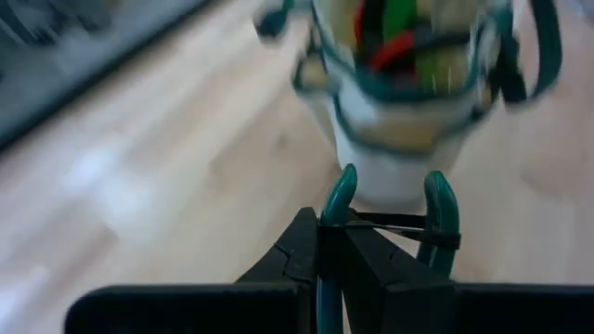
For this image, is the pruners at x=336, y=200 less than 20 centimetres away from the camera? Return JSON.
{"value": true}
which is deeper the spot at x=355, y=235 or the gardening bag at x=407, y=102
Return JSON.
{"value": "gardening bag at x=407, y=102"}
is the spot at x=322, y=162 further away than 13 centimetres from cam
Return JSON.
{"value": true}
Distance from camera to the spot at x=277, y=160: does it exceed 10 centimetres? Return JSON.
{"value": true}
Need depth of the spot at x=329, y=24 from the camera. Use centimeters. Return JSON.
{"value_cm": 16.0}
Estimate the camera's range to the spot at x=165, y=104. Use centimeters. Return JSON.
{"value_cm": 36.5}
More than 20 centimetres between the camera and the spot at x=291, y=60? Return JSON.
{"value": true}
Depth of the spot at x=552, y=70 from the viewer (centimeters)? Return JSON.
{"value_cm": 20.0}
